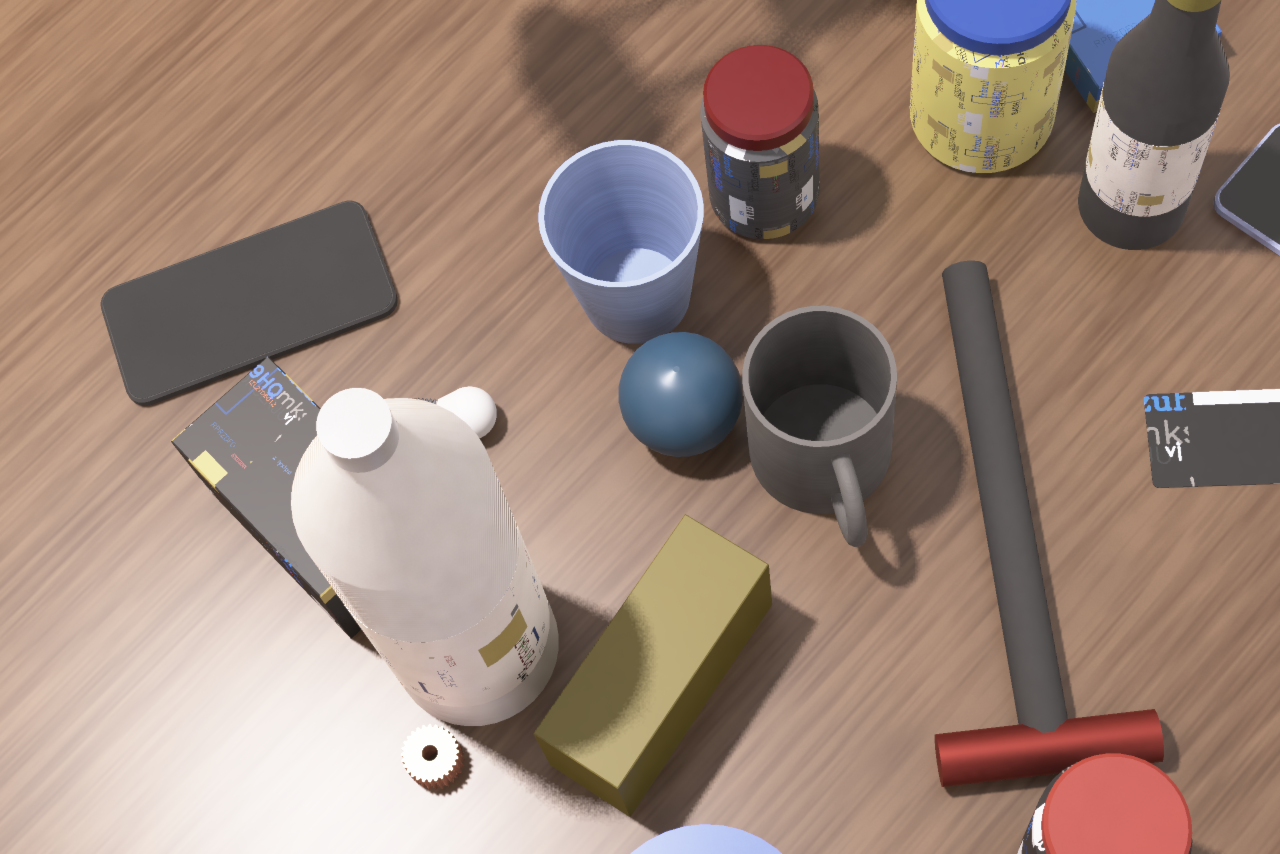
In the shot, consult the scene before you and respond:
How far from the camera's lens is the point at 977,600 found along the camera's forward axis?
109.9 centimetres

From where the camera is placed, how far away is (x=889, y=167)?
3.936 ft

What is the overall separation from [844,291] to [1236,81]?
26.0 centimetres

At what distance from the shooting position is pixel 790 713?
108.4cm

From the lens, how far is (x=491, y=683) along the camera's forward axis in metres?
1.034

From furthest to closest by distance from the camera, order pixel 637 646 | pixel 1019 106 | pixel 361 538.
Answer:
pixel 1019 106 → pixel 637 646 → pixel 361 538

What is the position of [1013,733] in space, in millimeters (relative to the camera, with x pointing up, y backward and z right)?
(-153, -1046, 186)

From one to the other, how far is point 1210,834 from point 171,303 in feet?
2.079

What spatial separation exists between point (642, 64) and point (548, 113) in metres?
0.063

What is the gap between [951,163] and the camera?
1186mm

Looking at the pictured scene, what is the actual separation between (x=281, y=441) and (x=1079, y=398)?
428 millimetres

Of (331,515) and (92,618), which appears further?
(92,618)

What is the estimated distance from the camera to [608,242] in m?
1.177

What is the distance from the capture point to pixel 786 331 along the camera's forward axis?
42.35 inches

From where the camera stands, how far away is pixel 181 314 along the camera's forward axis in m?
1.193

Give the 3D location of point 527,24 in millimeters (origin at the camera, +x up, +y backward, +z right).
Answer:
(241, -1257, -67)

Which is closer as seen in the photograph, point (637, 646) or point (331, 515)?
point (331, 515)
